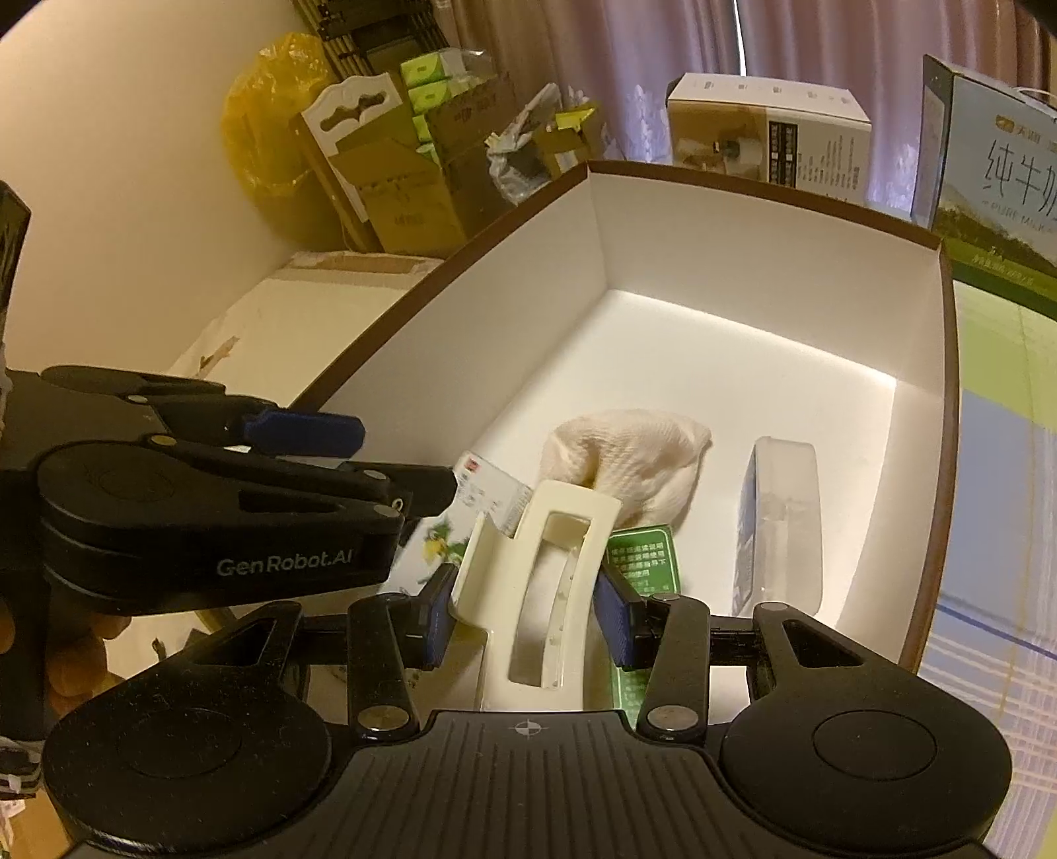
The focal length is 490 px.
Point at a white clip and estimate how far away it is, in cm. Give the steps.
Position in the image: (489, 589)
Opposite edges: (454, 583), (590, 609)
Size in the image = sqrt((590 - 454)^2 + (609 - 583)^2) = 138 px
Real size: about 3.6 cm
Depth = focal length * real size / size in the image = 490 * 3.6 / 138 = 12.8 cm
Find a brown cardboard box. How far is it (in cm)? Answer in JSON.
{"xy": [423, 210], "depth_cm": 96.5}
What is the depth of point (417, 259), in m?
1.06
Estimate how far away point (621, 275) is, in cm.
36.6
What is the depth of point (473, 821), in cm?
4.0
